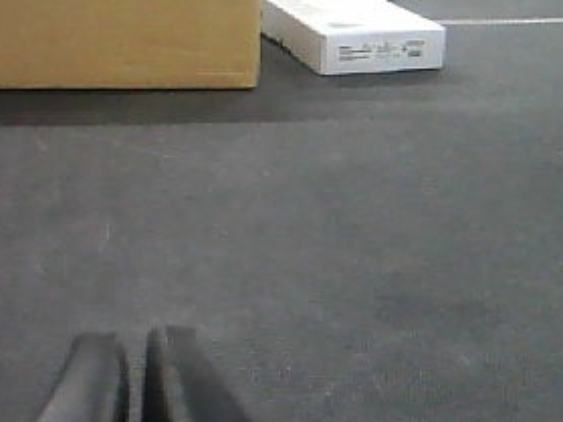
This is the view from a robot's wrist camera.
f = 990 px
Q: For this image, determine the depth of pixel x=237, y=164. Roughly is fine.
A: 0.79 meters, roughly.
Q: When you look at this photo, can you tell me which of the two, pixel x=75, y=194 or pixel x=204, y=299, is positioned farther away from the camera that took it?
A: That's pixel x=75, y=194.
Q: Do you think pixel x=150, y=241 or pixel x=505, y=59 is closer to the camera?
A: pixel x=150, y=241
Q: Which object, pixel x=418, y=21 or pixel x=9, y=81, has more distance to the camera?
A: Probably pixel x=418, y=21.
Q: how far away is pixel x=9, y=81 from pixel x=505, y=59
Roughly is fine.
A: It comes to 0.56 meters.
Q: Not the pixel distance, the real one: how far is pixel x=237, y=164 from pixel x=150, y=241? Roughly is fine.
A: The distance is about 0.17 meters.
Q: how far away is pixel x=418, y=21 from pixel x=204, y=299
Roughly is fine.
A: roughly 0.64 meters
